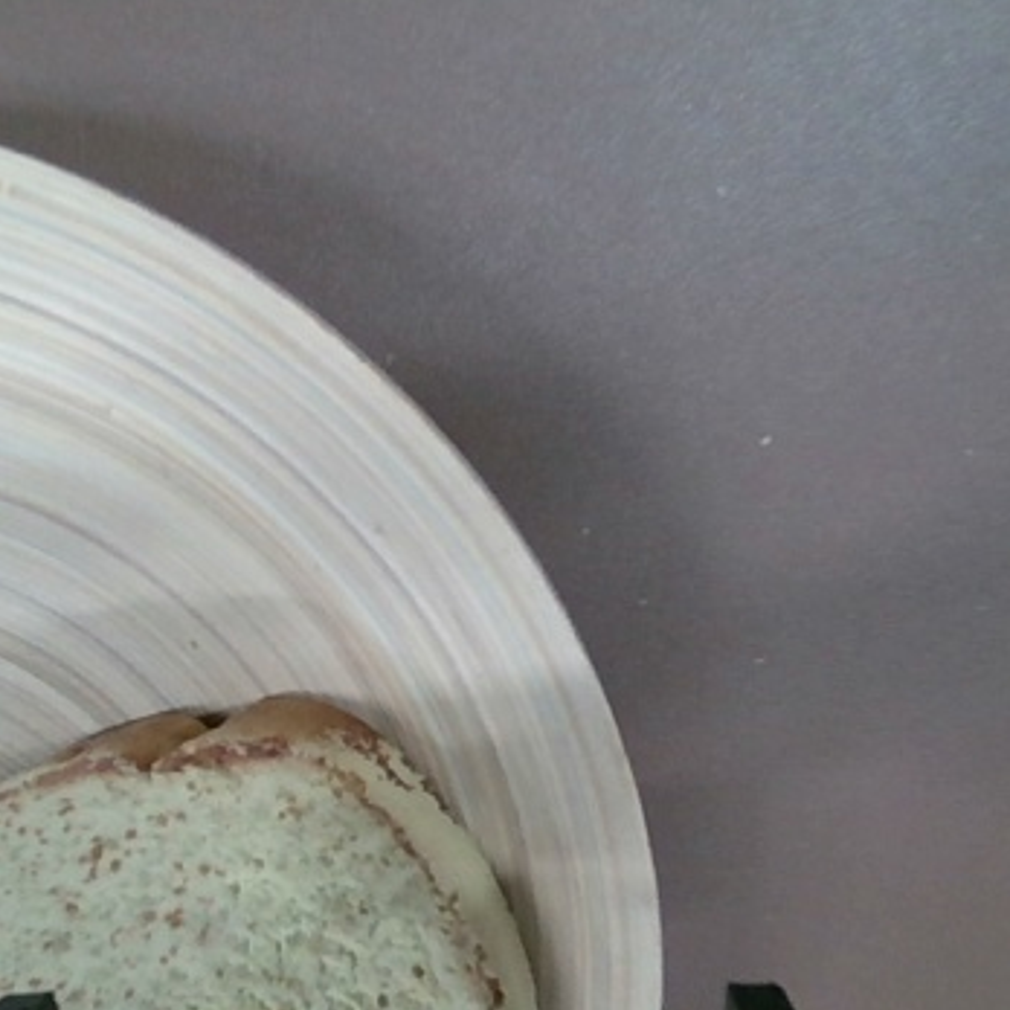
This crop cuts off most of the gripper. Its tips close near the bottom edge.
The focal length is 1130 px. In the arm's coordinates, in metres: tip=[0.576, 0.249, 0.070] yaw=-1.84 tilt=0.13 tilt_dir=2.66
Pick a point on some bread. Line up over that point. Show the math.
Bread: pixel (271, 941)
Where the gripper would land: (405, 929)
Gap right in the image ≈ -0.023 m
Gap up in the image ≈ -0.004 m
Image right, in the arm's axes = (cos(yaw), sin(yaw)) = (cos(-1.84), sin(-1.84)) = (-0.266, -0.964)
Image up, in the arm's axes = (-sin(yaw), cos(yaw)) = (0.964, -0.266)
Move = gap right × image right + gap up × image up = -0.023 × (-0.266, -0.964) + (-0.004) × (0.964, -0.266) = (0.002, 0.023) m
Goal = tip + move = (0.576, 0.249) + (0.002, 0.023) = (0.578, 0.272) m
Length of the move = √(0.002² + 0.023²) = 0.023 m
Lined up before moving (within 0.02 m)? 0.023 ≥ 0.02, so no
